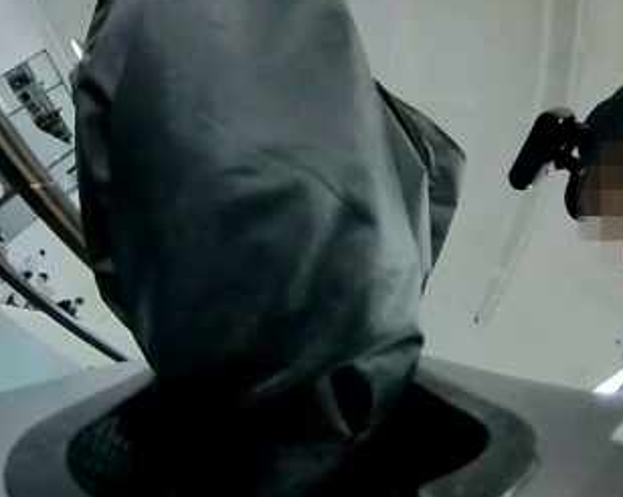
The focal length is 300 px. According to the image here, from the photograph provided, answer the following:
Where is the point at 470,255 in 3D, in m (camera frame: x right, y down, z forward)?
(1.711, 0.104, 3.158)

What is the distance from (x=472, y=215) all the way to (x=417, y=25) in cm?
191.0

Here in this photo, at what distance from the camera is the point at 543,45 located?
56.81 inches

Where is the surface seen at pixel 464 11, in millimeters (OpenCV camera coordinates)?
(1112, -1611, 1655)

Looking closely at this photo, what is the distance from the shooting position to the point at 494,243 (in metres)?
2.83

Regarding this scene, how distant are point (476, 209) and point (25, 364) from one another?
3409 mm

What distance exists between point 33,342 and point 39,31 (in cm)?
675.6

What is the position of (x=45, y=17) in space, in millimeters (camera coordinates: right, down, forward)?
(-4932, -4207, 3467)

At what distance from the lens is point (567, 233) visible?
219.1 cm

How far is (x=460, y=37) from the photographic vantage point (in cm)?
183.4

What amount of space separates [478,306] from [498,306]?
0.24 meters

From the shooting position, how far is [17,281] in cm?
55.3

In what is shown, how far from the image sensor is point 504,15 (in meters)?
1.48

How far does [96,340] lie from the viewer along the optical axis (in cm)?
77.1

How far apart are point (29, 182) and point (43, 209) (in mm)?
70

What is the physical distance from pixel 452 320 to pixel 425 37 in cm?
318.0

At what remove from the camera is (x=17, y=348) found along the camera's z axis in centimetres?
45.3

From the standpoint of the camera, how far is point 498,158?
2381 mm
